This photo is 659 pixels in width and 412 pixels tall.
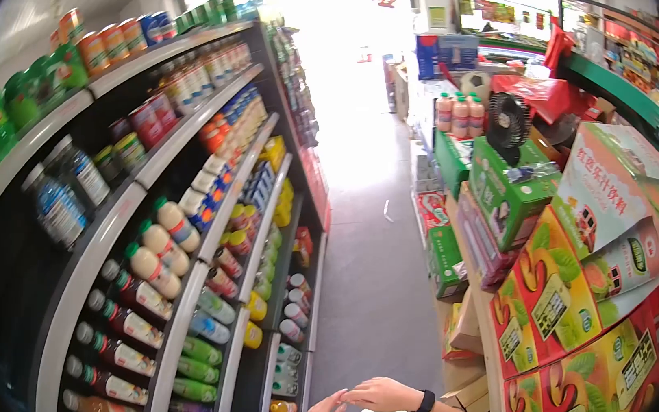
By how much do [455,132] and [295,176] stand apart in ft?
2.944

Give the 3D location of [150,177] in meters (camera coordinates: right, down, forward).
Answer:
(-0.371, -0.056, 0.419)

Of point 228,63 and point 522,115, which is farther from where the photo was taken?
point 228,63

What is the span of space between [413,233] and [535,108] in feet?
4.134

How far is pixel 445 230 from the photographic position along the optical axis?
1.336 m

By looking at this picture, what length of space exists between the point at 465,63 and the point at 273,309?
164.8 cm

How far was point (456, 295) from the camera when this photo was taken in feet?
3.738

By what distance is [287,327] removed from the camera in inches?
44.47

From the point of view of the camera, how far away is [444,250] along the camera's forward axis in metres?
1.244

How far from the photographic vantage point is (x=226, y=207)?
2.389 feet

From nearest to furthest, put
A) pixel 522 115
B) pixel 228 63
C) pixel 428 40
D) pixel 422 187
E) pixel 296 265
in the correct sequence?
pixel 522 115 → pixel 228 63 → pixel 428 40 → pixel 296 265 → pixel 422 187

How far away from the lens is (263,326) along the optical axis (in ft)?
3.138

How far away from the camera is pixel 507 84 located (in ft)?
2.521

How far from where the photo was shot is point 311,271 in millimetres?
1542

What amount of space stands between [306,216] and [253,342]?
0.920 meters

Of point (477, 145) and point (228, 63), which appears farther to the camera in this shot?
point (228, 63)

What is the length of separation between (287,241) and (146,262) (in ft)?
2.976

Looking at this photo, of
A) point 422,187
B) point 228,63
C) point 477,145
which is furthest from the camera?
point 422,187

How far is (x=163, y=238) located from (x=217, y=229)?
191mm

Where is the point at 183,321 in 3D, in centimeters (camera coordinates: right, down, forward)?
(-33.6, 27.0, 46.3)

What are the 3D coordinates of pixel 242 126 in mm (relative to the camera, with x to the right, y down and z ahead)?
(-343, -313, 907)

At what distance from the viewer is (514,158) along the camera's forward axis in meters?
0.488
